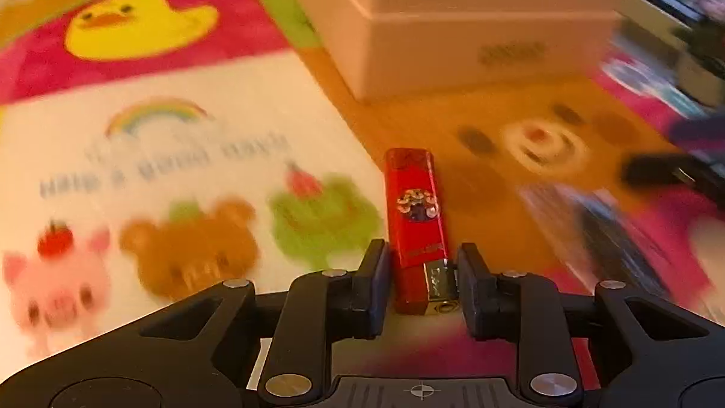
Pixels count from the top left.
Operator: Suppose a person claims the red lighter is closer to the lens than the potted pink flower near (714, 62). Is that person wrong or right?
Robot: Right.
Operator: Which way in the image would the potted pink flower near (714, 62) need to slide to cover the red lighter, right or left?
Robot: Left.
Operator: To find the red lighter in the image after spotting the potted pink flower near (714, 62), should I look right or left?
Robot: Left.
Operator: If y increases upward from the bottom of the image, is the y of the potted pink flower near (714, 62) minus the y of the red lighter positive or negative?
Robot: Positive.
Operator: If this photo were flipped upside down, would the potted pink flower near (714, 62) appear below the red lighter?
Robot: Yes.
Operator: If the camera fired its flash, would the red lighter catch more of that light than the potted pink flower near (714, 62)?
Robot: Yes.
